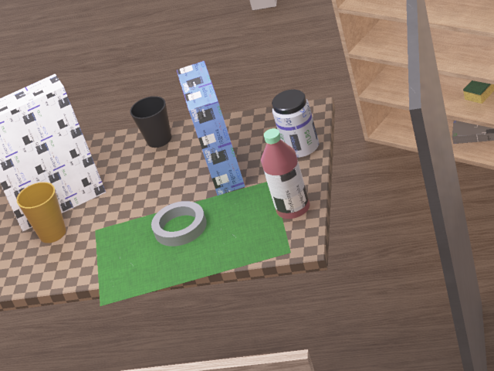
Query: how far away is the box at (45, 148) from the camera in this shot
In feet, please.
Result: 8.8
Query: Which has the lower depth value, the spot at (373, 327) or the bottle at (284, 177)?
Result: bottle at (284, 177)
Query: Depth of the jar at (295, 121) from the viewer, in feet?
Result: 8.7
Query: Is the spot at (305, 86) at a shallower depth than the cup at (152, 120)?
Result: No
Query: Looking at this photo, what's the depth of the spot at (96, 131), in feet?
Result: 13.9
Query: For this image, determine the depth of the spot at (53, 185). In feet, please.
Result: 8.8
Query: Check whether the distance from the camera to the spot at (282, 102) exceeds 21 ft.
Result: No
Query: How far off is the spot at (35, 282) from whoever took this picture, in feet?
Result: 8.6
